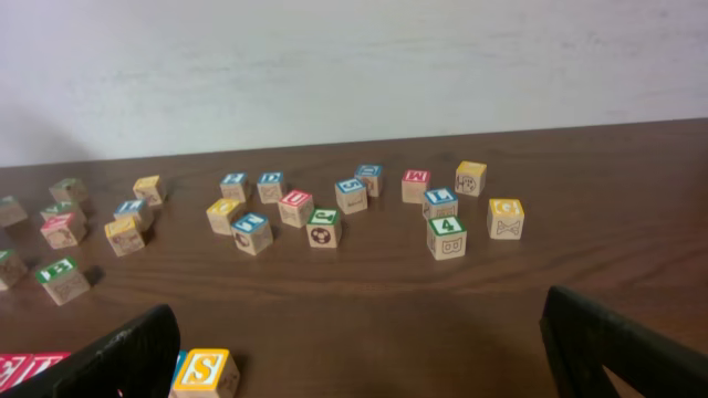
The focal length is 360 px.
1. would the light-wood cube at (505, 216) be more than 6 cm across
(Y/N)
N
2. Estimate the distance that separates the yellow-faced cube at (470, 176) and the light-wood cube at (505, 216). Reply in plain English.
Looks like 8.9 cm.
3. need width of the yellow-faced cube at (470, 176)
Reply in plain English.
Roughly 3.3 cm.
